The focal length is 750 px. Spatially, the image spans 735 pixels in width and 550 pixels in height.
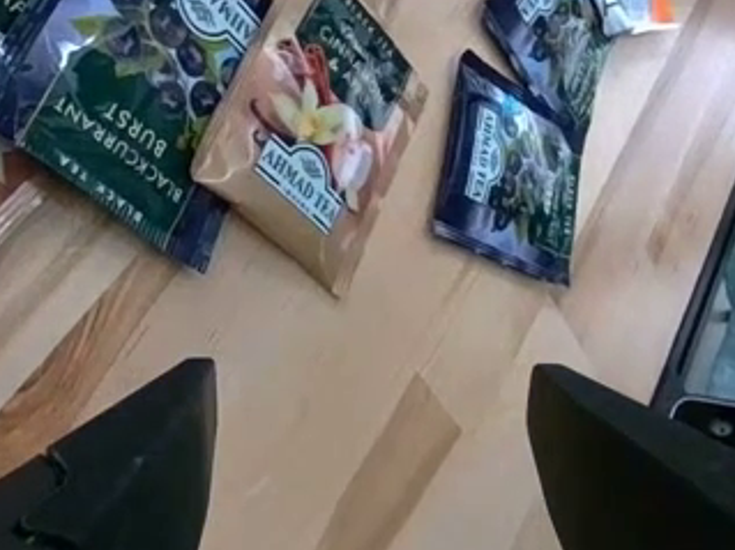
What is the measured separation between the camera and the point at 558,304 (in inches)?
11.61

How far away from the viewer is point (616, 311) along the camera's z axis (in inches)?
12.85

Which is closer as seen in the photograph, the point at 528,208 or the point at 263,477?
the point at 263,477

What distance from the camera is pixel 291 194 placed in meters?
0.198

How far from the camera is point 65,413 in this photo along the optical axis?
0.521ft

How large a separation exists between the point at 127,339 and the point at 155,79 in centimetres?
6.0

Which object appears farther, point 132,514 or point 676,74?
point 676,74

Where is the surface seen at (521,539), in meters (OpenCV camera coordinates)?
(0.056, 0.096, 0.275)

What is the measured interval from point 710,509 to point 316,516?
0.154 metres

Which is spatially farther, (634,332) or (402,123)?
(634,332)

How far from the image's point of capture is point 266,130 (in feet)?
0.629

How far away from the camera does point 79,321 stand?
0.161 m

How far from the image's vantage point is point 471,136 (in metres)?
0.253

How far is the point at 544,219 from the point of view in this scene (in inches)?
11.13

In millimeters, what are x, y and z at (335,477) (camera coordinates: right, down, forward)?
(-9, 58, 213)

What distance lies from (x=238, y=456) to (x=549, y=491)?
107mm

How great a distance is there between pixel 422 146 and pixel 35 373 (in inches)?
5.51

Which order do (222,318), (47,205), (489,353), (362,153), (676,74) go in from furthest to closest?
1. (676,74)
2. (489,353)
3. (362,153)
4. (222,318)
5. (47,205)

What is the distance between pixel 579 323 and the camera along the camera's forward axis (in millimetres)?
305

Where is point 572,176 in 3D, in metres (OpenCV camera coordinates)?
(0.079, -0.039, 0.296)

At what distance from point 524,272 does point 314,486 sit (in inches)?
4.55

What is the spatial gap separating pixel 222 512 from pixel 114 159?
0.298 ft

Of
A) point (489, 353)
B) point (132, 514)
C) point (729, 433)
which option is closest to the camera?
point (132, 514)
